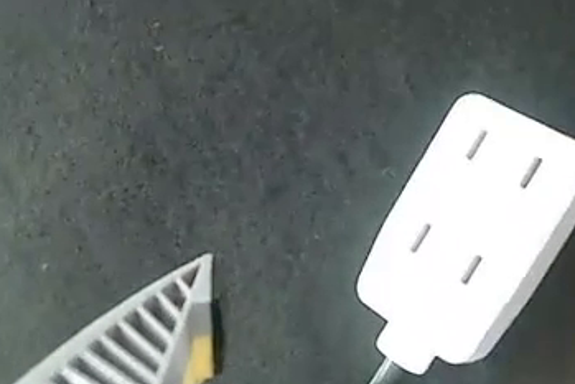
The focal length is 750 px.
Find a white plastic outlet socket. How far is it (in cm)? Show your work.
Position in the image: (496, 195)
Edge pixels: (396, 363), (540, 123)
Apparent size = sqrt((540 - 396)^2 + (363 - 123)^2) = 280 px
Physical size: about 5.5 cm
Depth = focal length * physical size / apparent size = 750 * 5.5 / 280 = 14.7 cm
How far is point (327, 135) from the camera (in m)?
0.186
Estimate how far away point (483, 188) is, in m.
0.144
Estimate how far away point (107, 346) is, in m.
0.103
